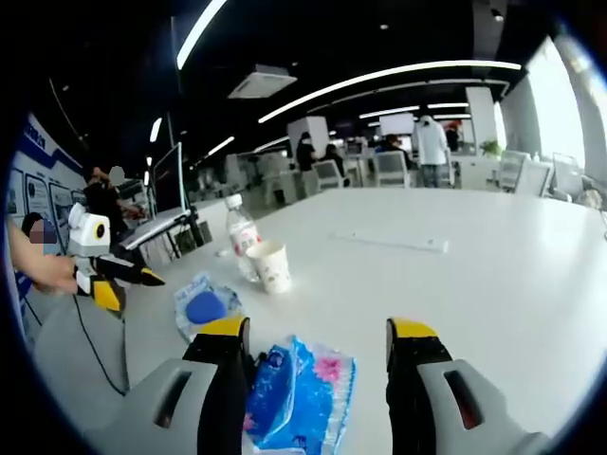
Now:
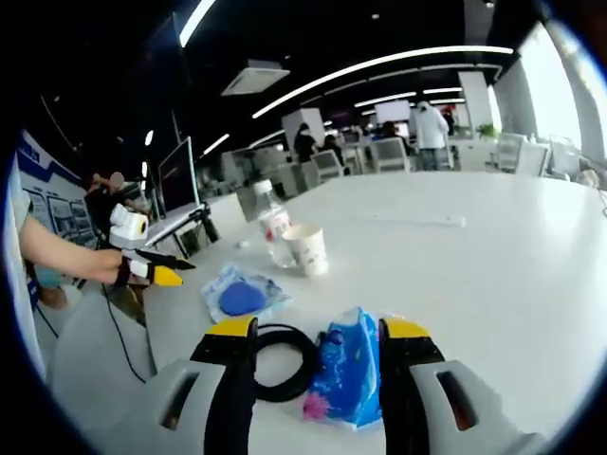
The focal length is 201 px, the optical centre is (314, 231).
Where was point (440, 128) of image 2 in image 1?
[441, 144]
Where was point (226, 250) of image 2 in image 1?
[206, 257]
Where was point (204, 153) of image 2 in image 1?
[208, 153]
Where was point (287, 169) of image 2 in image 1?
[289, 176]
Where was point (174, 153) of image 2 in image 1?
[167, 156]
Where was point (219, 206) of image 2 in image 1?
[213, 209]
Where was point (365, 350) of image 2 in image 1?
[290, 378]
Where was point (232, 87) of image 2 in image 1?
[239, 91]
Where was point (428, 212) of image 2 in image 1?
[410, 234]
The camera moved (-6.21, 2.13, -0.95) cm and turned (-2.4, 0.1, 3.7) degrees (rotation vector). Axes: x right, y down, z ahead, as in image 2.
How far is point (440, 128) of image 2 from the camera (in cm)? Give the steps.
Match in image 1: (441, 144)
Lens distortion: too large to triangulate
Depth ≈ 196.3 cm
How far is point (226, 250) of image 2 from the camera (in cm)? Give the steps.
Match in image 1: (206, 257)
Lens distortion: too large to triangulate
Depth ≈ 57.9 cm
